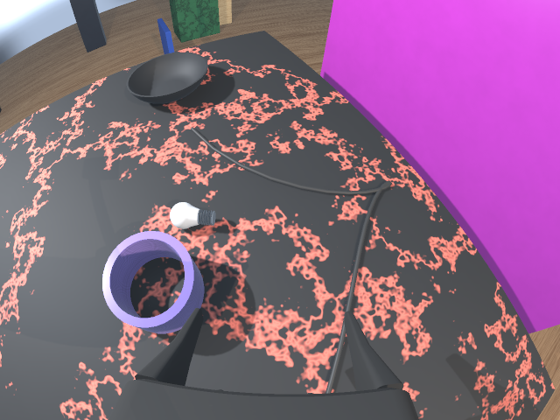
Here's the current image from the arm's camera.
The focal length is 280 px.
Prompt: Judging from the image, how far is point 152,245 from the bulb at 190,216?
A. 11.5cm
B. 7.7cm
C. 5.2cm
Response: C.

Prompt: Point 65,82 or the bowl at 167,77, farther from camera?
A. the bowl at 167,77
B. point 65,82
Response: B.

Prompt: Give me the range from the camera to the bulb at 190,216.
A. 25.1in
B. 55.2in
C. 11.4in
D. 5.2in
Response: C.

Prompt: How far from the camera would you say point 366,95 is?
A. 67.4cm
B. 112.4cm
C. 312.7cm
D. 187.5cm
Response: A.

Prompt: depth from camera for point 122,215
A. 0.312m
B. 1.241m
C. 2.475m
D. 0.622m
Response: A.

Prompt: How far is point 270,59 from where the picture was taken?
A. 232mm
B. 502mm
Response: B.

